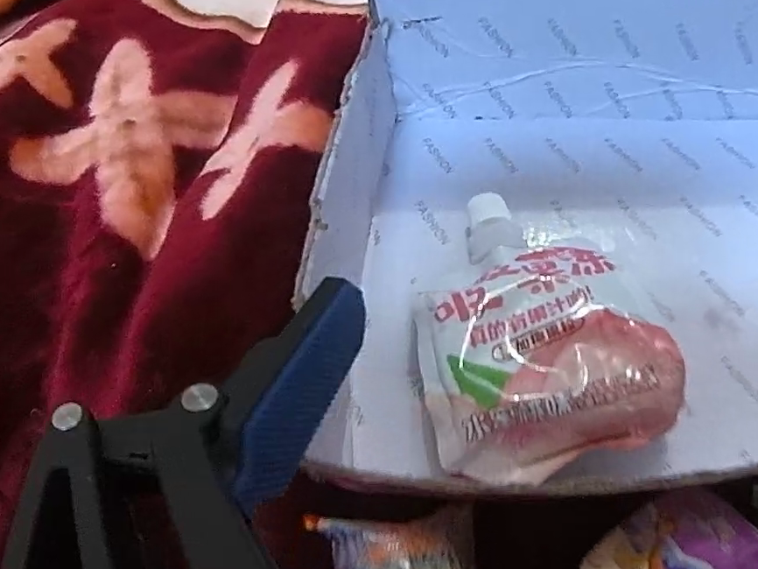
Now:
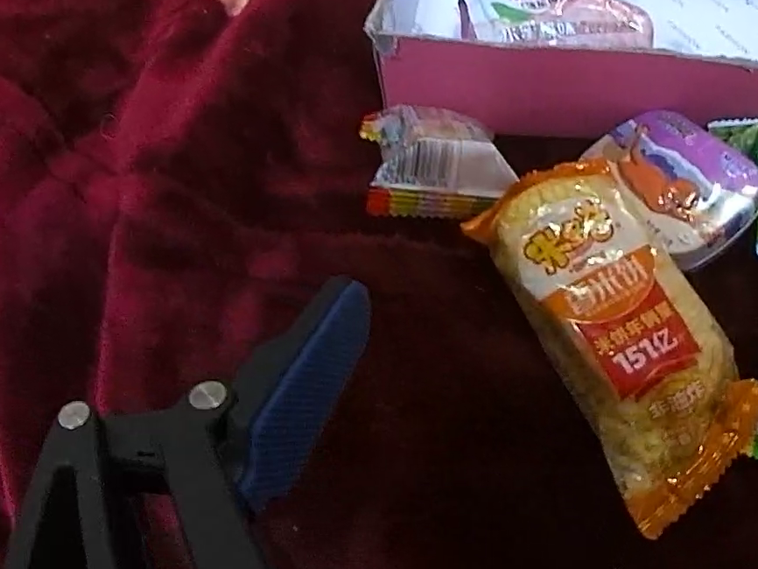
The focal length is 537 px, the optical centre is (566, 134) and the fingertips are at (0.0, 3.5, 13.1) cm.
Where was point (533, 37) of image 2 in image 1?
[510, 432]
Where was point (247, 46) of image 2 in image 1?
[149, 353]
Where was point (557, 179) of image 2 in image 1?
out of view
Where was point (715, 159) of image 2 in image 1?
out of view
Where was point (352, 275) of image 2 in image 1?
out of view
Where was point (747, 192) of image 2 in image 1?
out of view
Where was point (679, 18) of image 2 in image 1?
[715, 261]
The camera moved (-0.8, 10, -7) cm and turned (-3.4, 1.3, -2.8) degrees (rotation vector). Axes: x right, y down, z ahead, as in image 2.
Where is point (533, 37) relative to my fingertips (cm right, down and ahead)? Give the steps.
Same point in image 1: (510, 432)
Lens distortion: large, but it mostly cancels out here
Corrected for the turn = (510, 432) rotated by (3.4, -1.3, 2.8) degrees = (486, 389)
Parallax in y = 389 - 37 = 352 px
Pixels from centre = 389 - 134 = 255 px
Depth = (focal length · move down - pixels from centre · move ahead) / parallax = (537 · 10 - 255 · (-7)) / 352 = (5370 - (-1785)) / 352 = 7155 / 352 = 20.3 cm
Right of the camera = (x - centre x) · depth / focal length = (533 - 566) · 20.3 / 537 = -1.2 cm
Down from the camera = (y - centre y) · depth / focal length = (37 - 134) · 20.3 / 537 = -3.7 cm
Offset = (right, down, depth) - fingertips = (-1.2, -3.7, 20.3) - (0.0, 3.5, 13.1) = (-1.2, -7.2, 7.2) cm
Would closing now pinch that exact spot? no
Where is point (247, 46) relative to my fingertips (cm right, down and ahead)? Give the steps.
Same point in image 1: (149, 353)
Lens distortion: too large to triangulate
Estimated depth ≈ 18.8 cm
Right of the camera ≈ -12.9 cm
Down from the camera ≈ -3.6 cm
Offset = (right, down, depth) - fingertips = (-12.9, -3.6, 18.8) - (0.0, 3.5, 13.1) = (-12.9, -7.1, 5.7) cm
Would closing now pinch that exact spot? no
